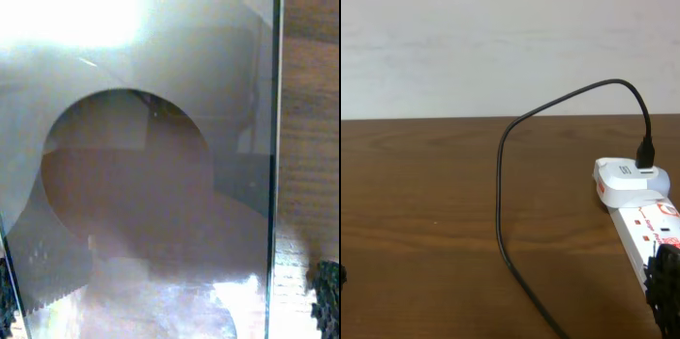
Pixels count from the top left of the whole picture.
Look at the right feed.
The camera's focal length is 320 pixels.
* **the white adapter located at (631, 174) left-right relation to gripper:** right
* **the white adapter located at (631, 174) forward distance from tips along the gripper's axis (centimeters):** 22.1
